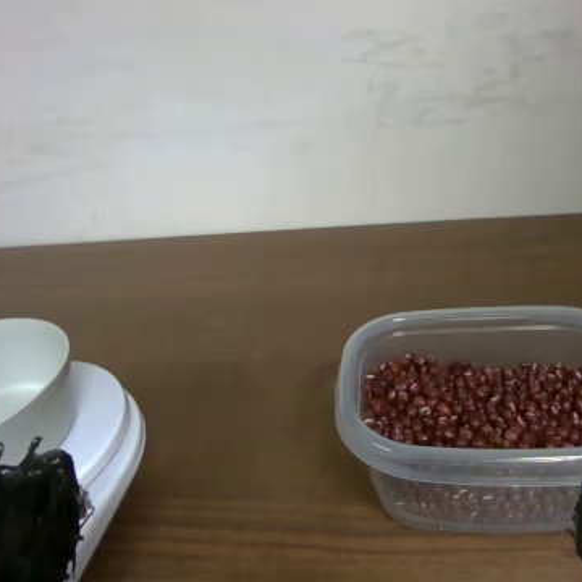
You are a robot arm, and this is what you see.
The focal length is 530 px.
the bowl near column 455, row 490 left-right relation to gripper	Right
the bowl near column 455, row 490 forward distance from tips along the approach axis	11 cm
